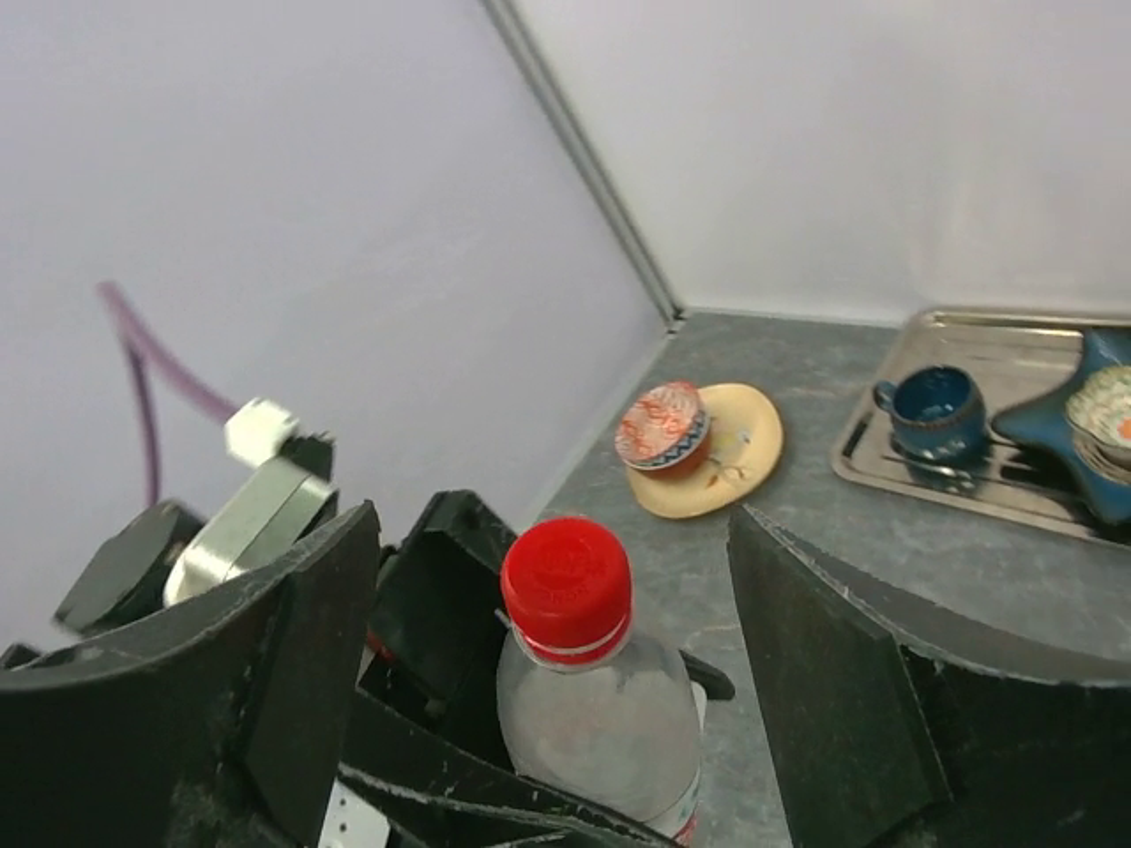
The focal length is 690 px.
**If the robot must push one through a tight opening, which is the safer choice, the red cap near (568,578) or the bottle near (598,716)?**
the red cap

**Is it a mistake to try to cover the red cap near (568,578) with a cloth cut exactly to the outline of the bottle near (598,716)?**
no

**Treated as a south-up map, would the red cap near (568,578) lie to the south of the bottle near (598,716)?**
yes

